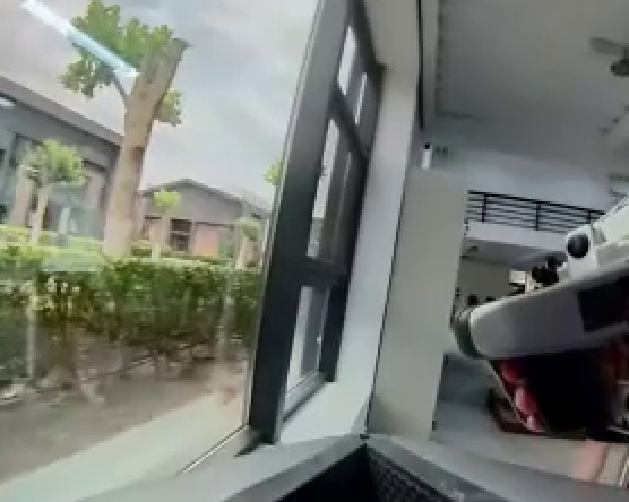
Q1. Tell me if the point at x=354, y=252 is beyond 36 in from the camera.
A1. Yes.

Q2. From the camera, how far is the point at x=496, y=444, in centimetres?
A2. 174.0

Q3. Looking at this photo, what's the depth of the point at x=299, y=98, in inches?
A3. 47.7

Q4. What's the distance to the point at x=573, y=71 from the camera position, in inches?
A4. 73.2

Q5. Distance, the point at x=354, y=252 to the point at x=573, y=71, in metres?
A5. 2.027

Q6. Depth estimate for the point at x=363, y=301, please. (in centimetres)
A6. 192.6

